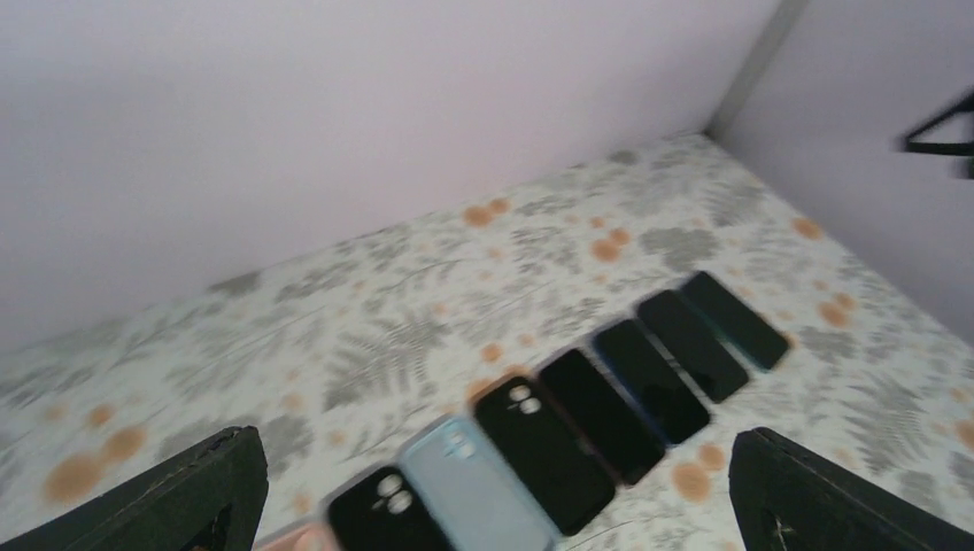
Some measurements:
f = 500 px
measured fingertip distance to the phone case seen at x=488, y=513: 39.5 centimetres
